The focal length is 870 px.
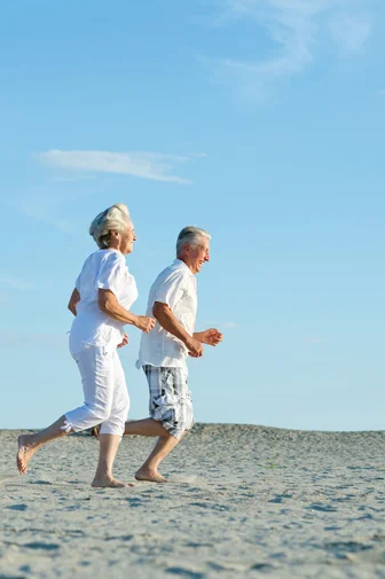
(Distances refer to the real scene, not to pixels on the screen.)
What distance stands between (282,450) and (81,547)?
1303 centimetres

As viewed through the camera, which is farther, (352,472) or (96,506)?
(352,472)

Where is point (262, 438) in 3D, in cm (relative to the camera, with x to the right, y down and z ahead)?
(151, 320, 1852)

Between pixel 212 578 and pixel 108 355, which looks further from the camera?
pixel 108 355

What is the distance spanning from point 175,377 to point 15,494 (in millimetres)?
1530

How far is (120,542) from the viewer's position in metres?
4.01

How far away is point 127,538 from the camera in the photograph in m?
4.13

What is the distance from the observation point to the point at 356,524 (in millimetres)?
4832

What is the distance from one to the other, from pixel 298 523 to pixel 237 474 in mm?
5163

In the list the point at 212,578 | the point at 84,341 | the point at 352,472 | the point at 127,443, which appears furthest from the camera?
the point at 127,443

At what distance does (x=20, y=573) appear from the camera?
3306 millimetres

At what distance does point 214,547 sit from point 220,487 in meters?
3.35

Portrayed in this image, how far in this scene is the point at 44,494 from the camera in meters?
6.44

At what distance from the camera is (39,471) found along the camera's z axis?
9.48 metres

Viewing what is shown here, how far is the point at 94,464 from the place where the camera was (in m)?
11.7

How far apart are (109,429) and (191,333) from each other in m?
1.06

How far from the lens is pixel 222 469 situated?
1100 centimetres

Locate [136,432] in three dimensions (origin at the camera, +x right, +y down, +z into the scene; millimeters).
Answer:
(-443, 1142, 6882)

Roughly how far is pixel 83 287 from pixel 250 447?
36.3ft

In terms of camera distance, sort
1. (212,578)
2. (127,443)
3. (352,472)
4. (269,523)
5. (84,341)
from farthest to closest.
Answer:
1. (127,443)
2. (352,472)
3. (84,341)
4. (269,523)
5. (212,578)

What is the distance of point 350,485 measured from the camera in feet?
26.5

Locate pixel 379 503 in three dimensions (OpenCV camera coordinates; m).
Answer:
(1.36, 1.55, 6.25)
